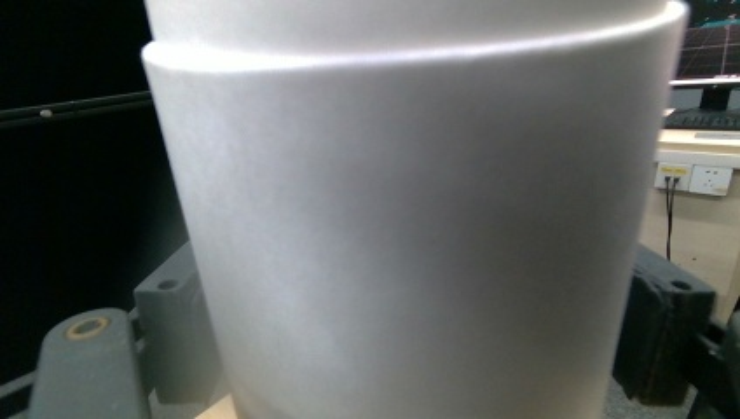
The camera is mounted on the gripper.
Operator: What depth would a depth sensor at the camera report for the spot at pixel (655, 219)? (Unit: cm) Digits only.
Robot: 127.8
Operator: Which is nearer to the camera, would you say: the spot at pixel (683, 65) or the spot at pixel (72, 269)?
Robot: spot at pixel (72, 269)
Operator: Estimate the camera's range to the spot at pixel (726, 262). (Unit: cm) Digits only.
Robot: 119.2
Operator: What's the z-distance of the spot at pixel (184, 264) from the camera? (Unit: cm) Digits only.
Robot: 7.4
